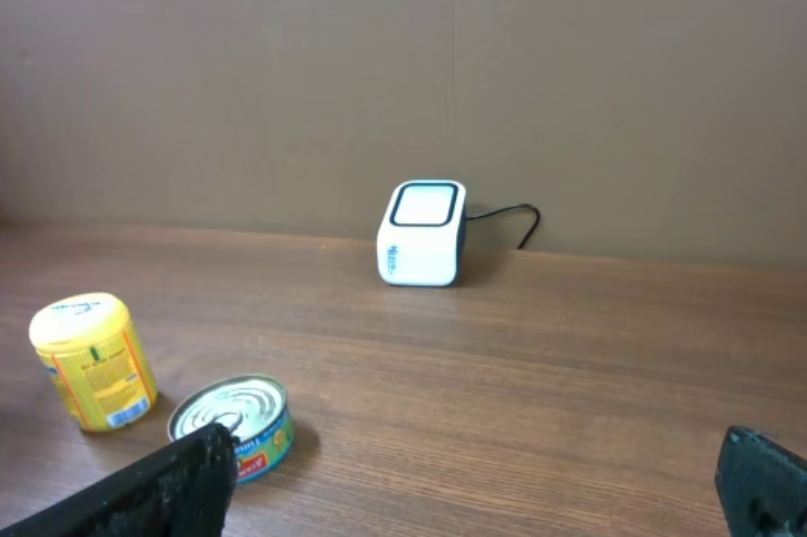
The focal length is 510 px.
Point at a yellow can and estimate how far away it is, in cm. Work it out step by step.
Position in the image: (83, 334)
Opposite edges: (66, 298), (129, 423)
Apparent size = sqrt((129 - 66)^2 + (423 - 298)^2) = 140 px
Physical size: about 10.1 cm
Depth = focal length * physical size / apparent size = 510 * 10.1 / 140 = 36.8 cm
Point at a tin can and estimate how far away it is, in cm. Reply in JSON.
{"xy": [244, 402], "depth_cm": 34.2}
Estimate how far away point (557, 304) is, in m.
0.52
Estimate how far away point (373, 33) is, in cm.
59.5
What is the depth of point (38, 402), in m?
0.40
